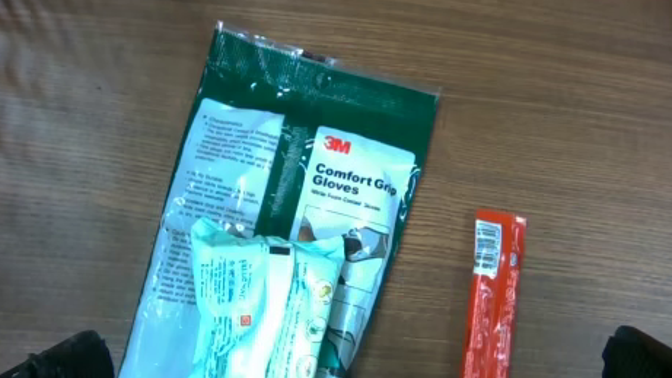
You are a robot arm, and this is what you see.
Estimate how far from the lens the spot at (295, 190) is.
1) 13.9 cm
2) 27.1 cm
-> 2
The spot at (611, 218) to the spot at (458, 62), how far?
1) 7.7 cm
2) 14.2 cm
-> 2
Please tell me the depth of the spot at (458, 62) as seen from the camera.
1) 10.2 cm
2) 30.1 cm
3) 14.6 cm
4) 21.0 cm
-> 2
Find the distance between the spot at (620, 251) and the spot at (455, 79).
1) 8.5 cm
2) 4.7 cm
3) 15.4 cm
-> 3
